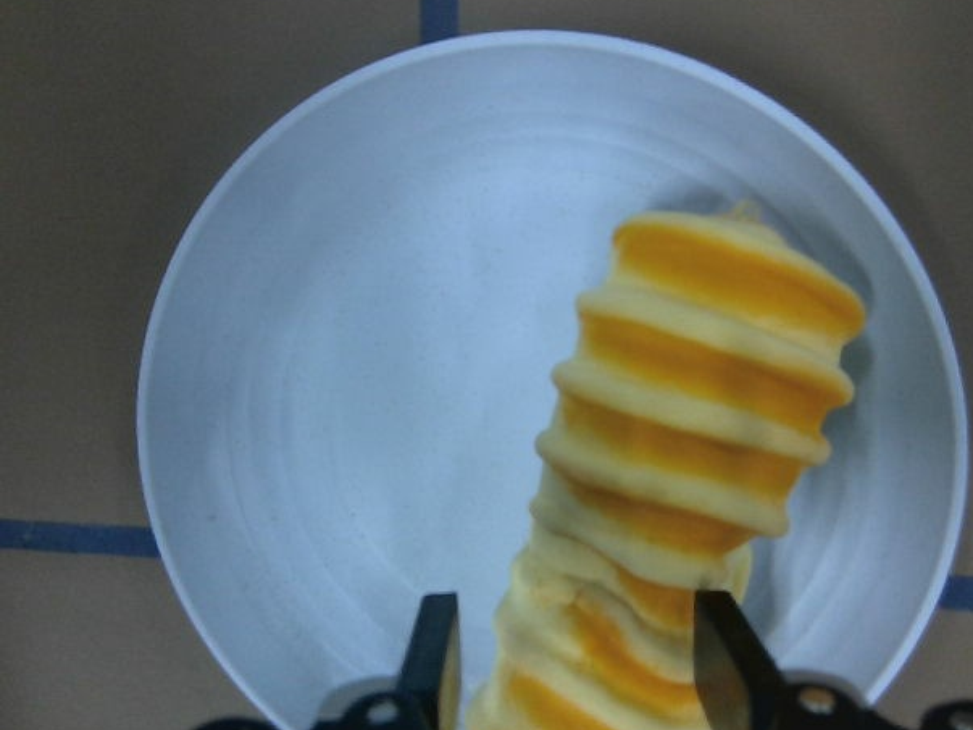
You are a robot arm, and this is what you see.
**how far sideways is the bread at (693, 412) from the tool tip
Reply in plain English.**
Should be 0.023 metres to the right.

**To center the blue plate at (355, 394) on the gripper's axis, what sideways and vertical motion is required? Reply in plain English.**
Go 0.058 metres to the left and 0.043 metres up.

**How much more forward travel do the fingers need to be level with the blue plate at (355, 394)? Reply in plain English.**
0.054 metres more.

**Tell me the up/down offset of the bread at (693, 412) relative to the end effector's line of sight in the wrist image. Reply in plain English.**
The bread at (693, 412) is 0.048 metres up.

